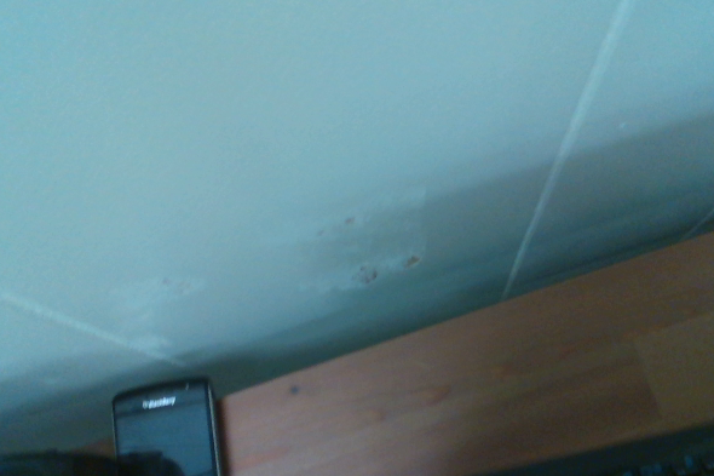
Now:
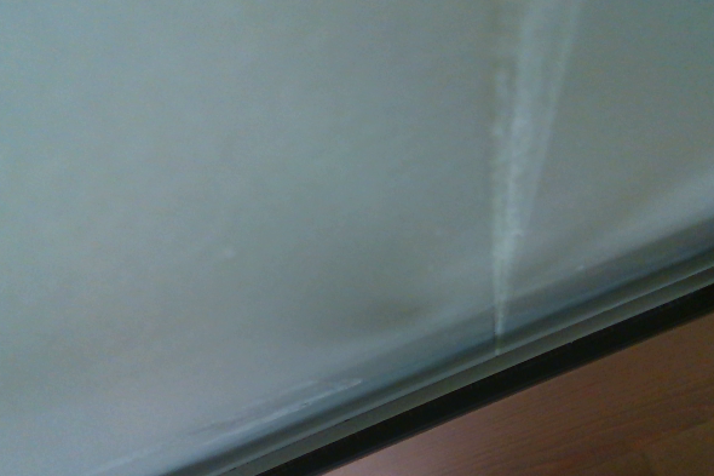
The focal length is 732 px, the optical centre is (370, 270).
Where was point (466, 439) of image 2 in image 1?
[493, 324]
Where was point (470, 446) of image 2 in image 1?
[496, 330]
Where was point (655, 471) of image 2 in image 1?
[641, 357]
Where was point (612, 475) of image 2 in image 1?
[608, 358]
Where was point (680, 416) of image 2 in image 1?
[663, 316]
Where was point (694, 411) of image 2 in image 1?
[673, 313]
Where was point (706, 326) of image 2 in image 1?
[685, 250]
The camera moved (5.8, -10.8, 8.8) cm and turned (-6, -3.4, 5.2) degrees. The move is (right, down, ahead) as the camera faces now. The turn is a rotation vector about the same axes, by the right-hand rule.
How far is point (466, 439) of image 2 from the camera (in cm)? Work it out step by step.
Same point in image 1: (493, 324)
Lens distortion: small
Corrected for the turn = (493, 324) rotated by (6, 3.4, -5.2) degrees = (539, 234)
Disparity in y = 234 − 439 = -205 px
Pixels from centre = 234 − 270 = -36 px
Depth = (focal length × move down − pixels from centre × move ahead) ÷ disparity = (732 × (-10.8) − (-36) × 8.8) ÷ (-205) = (-7905.6 − (-316.8)) ÷ (-205) = -7588.8 ÷ (-205) = 37.0 cm
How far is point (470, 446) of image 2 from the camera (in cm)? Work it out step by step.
Same point in image 1: (496, 330)
Lens distortion: small
Corrected for the turn = (496, 330) rotated by (6, 3.4, -5.2) degrees = (542, 240)
Disparity in y = 240 − 446 = -206 px
Pixels from centre = 240 − 270 = -30 px
Depth = (focal length × move down − pixels from centre × move ahead) ÷ disparity = (732 × (-10.8) − (-30) × 8.8) ÷ (-206) = (-7905.6 − (-264)) ÷ (-206) = -7641.6 ÷ (-206) = 37.1 cm
